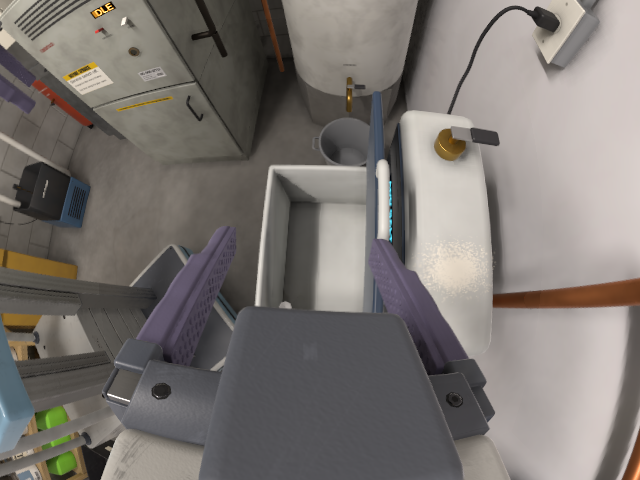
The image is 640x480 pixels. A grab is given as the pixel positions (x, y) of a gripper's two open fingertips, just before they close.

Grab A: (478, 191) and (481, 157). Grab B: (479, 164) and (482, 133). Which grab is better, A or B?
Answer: B

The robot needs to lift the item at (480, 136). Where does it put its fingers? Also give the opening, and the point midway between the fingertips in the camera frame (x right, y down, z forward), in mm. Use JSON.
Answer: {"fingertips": [[436, 121], [481, 166]], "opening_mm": 84, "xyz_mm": [182, -127, 326]}

